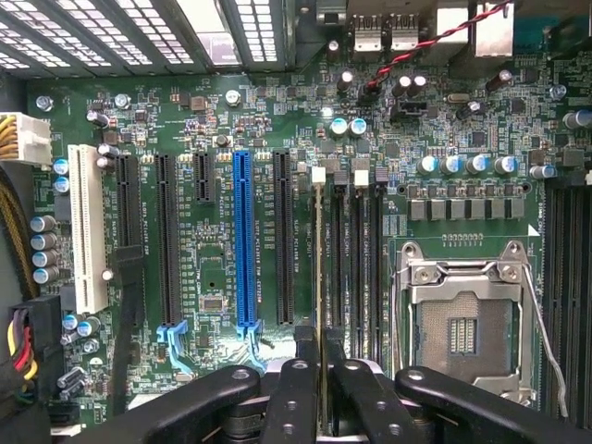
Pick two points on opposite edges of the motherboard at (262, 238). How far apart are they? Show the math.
Actual span ~ 26.9 cm
Edge pixels: (39, 248), (543, 227)
Span in the image = sqrt((543 - 39)**2 + (248 - 227)**2) = 504 px
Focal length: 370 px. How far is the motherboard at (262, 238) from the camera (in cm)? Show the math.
Distance from the camera = focal length * actual span / span in the image = 370 * 26.9 / 504 = 19.7 cm
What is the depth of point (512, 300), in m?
0.190
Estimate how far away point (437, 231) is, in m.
0.195
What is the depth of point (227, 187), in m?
0.195
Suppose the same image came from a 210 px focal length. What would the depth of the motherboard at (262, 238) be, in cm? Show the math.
Distance from the camera = focal length * actual span / span in the image = 210 * 26.9 / 504 = 11.2 cm
